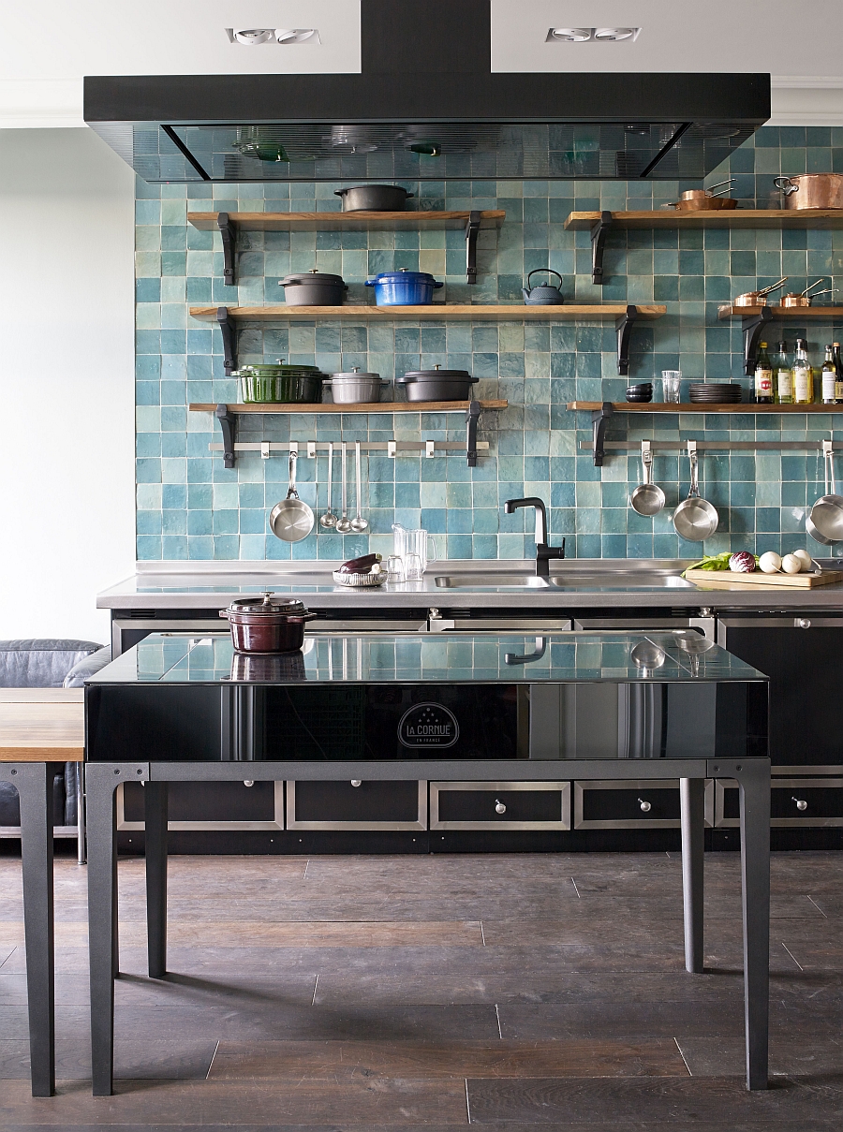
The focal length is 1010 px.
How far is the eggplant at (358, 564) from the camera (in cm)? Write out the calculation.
Endpoints: (339, 570), (381, 559)
Actual size ≈ 15.8 cm
Size in pixels = √((381 − 339)² + (570 − 559)²) = 43 px
Depth = focal length × actual size ÷ size in pixels = 1010 × 15.8 ÷ 43 = 371.1 cm
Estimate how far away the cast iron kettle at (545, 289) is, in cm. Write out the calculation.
Endpoints: (522, 295), (563, 295)
Actual size ≈ 15.5 cm
Size in pixels = 563 − 522 = 41 px
Depth = focal length × actual size ÷ size in pixels = 1010 × 15.5 ÷ 41 = 381.8 cm
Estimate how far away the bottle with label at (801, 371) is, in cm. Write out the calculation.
Endpoints: (801, 338), (804, 404)
Actual size ≈ 26.1 cm
Size in pixels = √((804 − 801)² + (404 − 338)²) = 66 px
Depth = focal length × actual size ÷ size in pixels = 1010 × 26.1 ÷ 66 = 399.4 cm
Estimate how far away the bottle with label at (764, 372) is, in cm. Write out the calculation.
Endpoints: (764, 342), (764, 403)
Actual size ≈ 24.5 cm
Size in pixels = 403 − 342 = 61 px
Depth = focal length × actual size ÷ size in pixels = 1010 × 24.5 ÷ 61 = 405.7 cm
